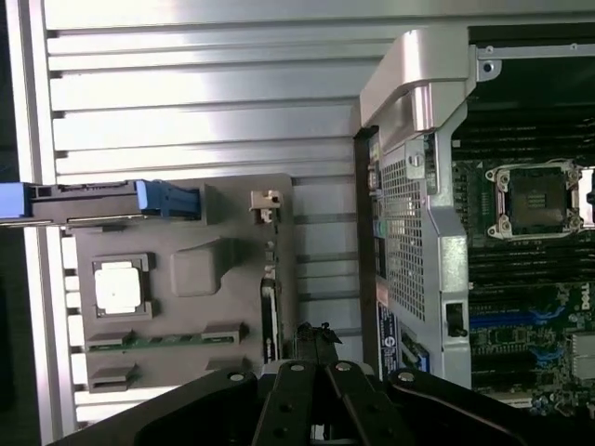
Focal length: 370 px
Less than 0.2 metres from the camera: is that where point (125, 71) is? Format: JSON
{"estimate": false}
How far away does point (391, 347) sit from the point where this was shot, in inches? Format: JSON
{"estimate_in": 14.4}
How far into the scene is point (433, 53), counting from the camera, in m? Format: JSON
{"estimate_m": 0.206}
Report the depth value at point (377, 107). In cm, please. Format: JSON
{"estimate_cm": 26.8}
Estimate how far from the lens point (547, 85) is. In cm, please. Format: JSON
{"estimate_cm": 28.0}
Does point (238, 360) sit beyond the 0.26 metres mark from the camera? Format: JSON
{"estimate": true}
